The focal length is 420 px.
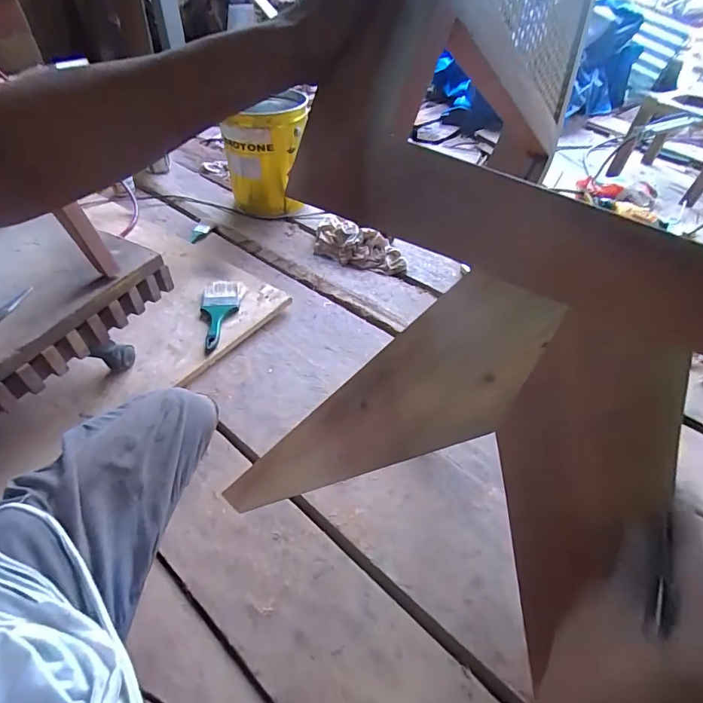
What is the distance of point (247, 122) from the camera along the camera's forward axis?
130.9 cm

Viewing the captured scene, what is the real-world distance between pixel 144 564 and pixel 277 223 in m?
1.23

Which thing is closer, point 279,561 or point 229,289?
point 279,561

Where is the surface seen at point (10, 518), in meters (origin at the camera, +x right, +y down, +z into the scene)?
(-0.365, 0.177, 0.447)

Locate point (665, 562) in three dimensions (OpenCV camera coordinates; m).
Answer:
(0.178, 0.119, 0.247)

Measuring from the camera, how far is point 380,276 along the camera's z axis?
1300 mm

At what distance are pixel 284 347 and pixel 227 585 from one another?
0.54m

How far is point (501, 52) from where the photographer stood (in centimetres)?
43.8

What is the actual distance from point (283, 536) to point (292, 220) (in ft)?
3.65

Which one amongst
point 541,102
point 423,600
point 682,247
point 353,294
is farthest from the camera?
point 353,294

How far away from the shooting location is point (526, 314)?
304mm

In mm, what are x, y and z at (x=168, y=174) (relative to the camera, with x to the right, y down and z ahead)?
(-795, -768, 1791)

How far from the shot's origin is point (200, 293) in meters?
1.13

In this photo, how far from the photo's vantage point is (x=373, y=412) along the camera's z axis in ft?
1.27

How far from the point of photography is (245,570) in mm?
704

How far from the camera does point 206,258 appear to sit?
1.33 metres

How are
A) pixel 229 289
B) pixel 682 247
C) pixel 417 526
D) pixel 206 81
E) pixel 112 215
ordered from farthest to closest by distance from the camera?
pixel 112 215, pixel 229 289, pixel 417 526, pixel 206 81, pixel 682 247

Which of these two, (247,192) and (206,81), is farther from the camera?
(247,192)

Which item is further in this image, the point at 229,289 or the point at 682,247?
the point at 229,289

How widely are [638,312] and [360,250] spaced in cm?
111.1

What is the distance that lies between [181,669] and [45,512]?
33.3 centimetres

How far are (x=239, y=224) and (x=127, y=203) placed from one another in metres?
0.49

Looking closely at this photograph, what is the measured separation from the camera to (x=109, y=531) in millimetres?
506
